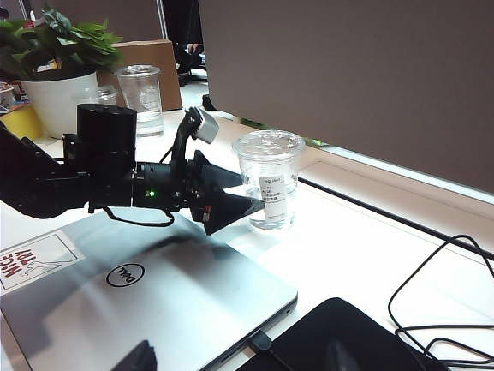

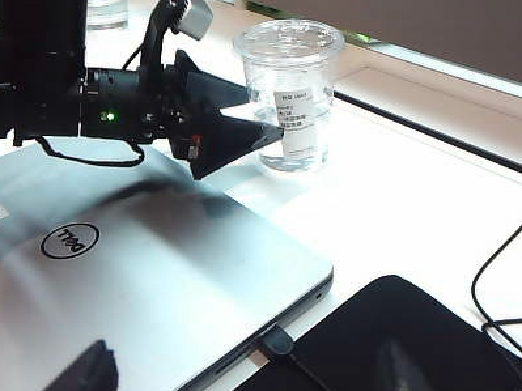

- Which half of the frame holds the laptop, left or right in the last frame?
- left
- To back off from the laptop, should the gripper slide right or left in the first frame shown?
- right
